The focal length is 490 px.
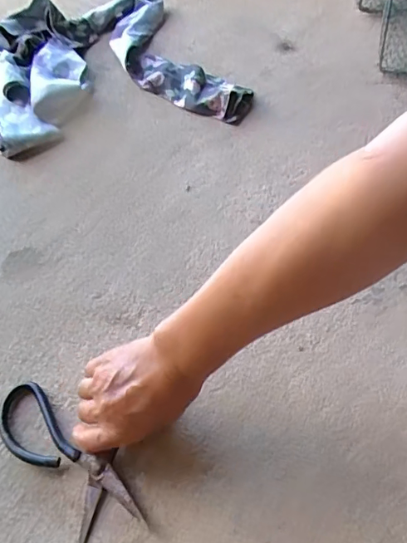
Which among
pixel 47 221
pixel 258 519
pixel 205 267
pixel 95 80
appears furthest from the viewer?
pixel 95 80

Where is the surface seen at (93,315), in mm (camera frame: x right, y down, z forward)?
(-117, 48, 529)

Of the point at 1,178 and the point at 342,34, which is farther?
the point at 342,34

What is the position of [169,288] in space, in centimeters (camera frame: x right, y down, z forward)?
(-3.7, 1.9, 54.1)

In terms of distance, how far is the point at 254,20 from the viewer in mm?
817

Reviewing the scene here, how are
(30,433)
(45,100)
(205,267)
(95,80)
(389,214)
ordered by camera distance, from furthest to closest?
(95,80), (45,100), (205,267), (30,433), (389,214)

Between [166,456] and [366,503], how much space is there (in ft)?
0.569

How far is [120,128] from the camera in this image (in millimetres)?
692

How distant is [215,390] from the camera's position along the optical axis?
0.465 meters

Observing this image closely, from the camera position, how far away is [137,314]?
0.526 meters

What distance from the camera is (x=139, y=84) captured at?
29.22 inches

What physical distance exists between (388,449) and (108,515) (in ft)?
0.805

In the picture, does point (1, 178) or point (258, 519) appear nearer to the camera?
point (258, 519)

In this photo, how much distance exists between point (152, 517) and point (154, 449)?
0.056 m

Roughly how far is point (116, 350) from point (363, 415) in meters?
0.227

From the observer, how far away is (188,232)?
0.581 metres

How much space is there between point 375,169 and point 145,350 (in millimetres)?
230

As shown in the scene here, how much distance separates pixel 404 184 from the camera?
220mm

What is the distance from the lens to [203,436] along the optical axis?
440 mm

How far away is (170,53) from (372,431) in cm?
62.9

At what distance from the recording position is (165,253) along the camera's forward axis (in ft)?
1.867

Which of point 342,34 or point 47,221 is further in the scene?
point 342,34

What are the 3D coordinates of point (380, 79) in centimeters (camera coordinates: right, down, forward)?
(24.9, -27.0, 69.9)
